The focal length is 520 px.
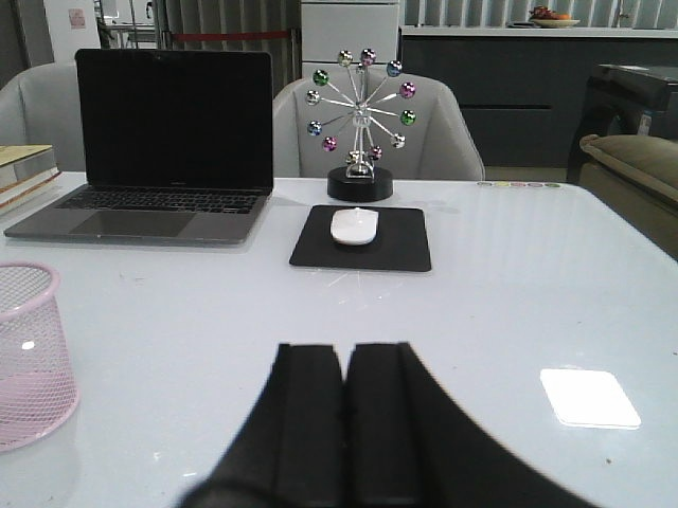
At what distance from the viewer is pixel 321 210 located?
75.7 cm

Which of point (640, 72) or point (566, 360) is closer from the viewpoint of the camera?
point (566, 360)

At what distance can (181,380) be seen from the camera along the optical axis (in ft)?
1.340

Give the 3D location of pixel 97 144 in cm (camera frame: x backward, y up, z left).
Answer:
(-82.1, 15.2, 37.1)

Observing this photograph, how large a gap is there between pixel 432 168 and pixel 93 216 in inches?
23.21

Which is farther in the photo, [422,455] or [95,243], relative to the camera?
[95,243]

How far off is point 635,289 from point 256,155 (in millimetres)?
538

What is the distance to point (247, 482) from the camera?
72 millimetres

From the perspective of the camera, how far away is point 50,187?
84.4cm

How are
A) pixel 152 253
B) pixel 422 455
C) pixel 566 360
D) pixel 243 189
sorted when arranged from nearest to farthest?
pixel 422 455
pixel 566 360
pixel 152 253
pixel 243 189

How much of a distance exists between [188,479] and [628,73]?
1.926 m

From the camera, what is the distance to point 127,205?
744mm

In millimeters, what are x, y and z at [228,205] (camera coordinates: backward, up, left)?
(-746, 52, 154)

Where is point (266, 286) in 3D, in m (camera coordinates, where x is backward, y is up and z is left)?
(-0.549, -0.047, 0.073)

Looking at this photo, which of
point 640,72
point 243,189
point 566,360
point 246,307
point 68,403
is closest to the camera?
point 68,403

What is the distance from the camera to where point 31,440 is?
1.150 feet

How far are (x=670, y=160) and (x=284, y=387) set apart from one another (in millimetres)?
1437

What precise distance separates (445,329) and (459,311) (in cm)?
3.7

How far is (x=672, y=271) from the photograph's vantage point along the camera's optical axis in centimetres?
58.2

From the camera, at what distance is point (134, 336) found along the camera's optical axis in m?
0.464

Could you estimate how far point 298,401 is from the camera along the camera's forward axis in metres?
0.091

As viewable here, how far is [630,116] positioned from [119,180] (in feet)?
5.225
